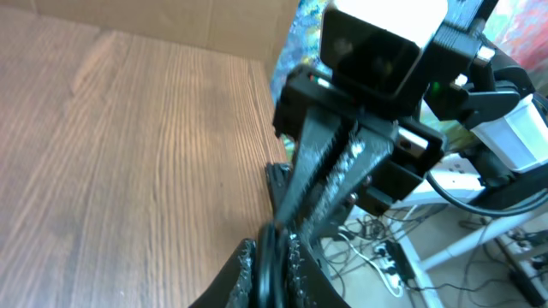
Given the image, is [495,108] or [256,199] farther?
[256,199]

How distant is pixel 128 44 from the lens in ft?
2.22

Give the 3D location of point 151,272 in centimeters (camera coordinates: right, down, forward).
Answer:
(-16.9, 16.1, 37.7)

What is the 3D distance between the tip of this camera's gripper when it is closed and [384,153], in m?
0.08

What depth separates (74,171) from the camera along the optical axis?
42.9cm

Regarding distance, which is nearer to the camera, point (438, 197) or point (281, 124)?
point (281, 124)

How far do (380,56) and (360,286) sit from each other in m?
1.51

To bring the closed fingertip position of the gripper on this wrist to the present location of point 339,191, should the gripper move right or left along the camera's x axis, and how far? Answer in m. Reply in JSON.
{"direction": "right", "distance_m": 0.032}

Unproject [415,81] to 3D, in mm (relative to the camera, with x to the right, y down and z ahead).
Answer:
(67, -35, 132)

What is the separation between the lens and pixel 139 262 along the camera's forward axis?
38.0 centimetres

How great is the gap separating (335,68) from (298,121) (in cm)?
4.9

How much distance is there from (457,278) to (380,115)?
1.96m

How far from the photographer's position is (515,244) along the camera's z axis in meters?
1.96

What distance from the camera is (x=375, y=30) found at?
105 millimetres

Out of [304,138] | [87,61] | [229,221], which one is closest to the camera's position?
[304,138]

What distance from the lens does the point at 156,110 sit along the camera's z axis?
0.57m

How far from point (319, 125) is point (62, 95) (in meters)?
0.56

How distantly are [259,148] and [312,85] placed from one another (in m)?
0.44

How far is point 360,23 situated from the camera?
10.6 centimetres

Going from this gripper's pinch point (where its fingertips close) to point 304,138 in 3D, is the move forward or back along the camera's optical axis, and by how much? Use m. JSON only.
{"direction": "forward", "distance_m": 0.054}

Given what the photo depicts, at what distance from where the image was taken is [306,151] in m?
0.15

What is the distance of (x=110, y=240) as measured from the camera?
0.38 meters

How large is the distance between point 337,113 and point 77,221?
0.41m

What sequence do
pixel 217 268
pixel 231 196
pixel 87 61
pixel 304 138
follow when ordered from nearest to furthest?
pixel 304 138 → pixel 217 268 → pixel 231 196 → pixel 87 61

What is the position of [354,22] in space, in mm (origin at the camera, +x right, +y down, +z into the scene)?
(31, -51, 107)

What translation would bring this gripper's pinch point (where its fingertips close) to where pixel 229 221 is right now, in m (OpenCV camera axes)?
(-0.075, 0.078, 0.372)

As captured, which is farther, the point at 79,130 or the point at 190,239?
the point at 79,130
